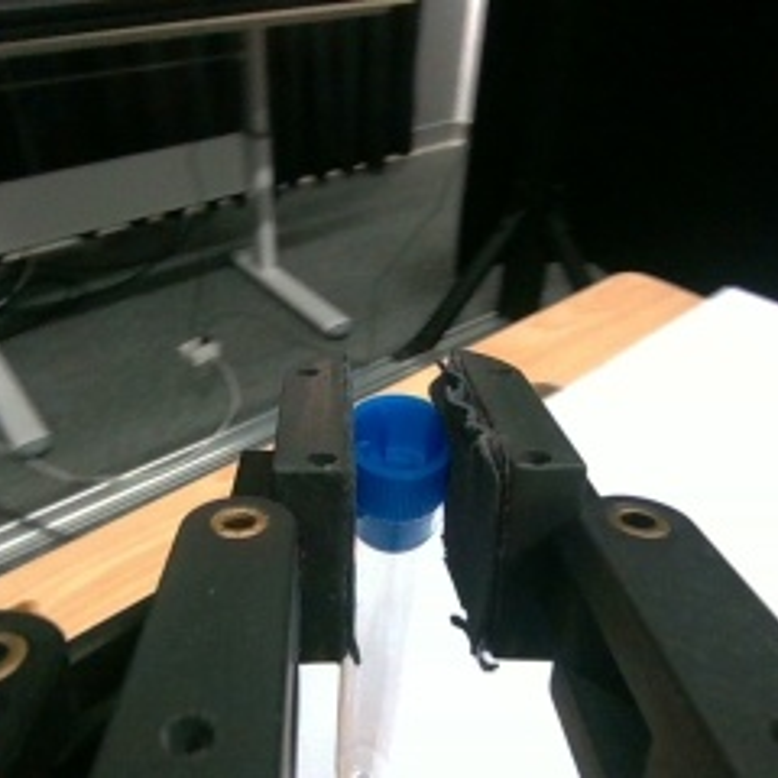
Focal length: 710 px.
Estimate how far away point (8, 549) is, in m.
1.172
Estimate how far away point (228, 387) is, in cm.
153.6
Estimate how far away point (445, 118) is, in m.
2.782
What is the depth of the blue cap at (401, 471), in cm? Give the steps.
True size ≈ 2.1 cm
Opposite edges: (401, 397), (401, 549)
Apparent size = 549 - 397 = 152 px
Depth = focal length × true size / apparent size = 710 × 2.1 / 152 = 9.8 cm
